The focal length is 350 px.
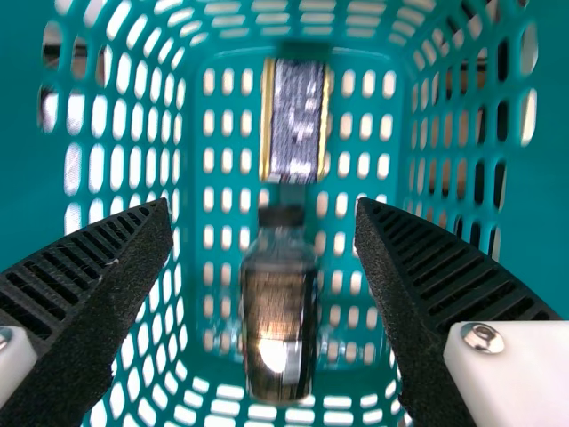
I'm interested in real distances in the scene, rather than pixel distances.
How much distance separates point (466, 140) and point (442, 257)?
13.9 cm

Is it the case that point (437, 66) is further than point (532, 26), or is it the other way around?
point (437, 66)

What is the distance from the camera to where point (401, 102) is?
1.011ft

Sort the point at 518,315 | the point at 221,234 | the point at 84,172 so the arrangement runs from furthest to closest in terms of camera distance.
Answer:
the point at 221,234, the point at 84,172, the point at 518,315

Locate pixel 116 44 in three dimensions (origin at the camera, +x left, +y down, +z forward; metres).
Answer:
(0.108, -0.105, 0.220)

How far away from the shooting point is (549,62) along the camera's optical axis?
0.471ft

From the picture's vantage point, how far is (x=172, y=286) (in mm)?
311

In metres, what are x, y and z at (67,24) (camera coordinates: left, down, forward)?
(0.117, -0.098, 0.184)

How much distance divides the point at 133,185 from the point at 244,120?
122 millimetres

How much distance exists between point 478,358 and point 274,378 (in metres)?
0.246

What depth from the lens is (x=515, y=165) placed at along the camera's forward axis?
0.165m

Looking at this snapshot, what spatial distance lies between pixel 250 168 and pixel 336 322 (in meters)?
0.174

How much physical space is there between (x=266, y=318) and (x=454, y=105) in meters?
0.204

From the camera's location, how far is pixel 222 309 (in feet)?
1.161

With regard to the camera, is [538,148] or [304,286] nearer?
[538,148]

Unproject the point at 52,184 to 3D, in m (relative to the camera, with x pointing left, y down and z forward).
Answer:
(0.123, -0.012, 0.182)

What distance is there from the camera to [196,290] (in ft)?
1.156

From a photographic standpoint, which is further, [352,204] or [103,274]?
[352,204]

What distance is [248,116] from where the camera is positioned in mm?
322

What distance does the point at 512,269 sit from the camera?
0.167 meters

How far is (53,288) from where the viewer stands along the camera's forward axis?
0.087 m

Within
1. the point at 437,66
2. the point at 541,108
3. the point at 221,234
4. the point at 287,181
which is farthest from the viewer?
the point at 221,234

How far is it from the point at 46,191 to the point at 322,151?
0.599 ft
